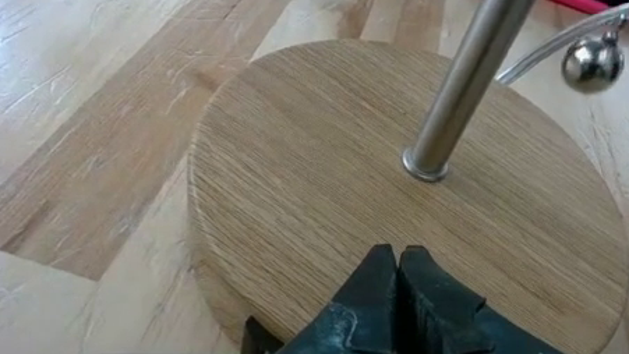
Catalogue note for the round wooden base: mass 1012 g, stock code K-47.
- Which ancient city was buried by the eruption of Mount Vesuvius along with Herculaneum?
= Pompeii
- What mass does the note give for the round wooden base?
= The note gives its mass as 1012 g.
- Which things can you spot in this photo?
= I can see a round wooden disc, a metal post, a curved silvery piece, a shiny metal ball, a bit of something pink or red, dark gripper jaws and a wood-patterned surface.
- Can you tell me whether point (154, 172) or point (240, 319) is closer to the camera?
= point (240, 319)
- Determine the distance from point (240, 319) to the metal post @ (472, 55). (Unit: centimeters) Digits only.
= 9
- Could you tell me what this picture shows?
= It's a close-up from a gripper camera, with dark jaws reaching toward a round wooden base that has a metal post rising from it, all on a wood-patterned surface.
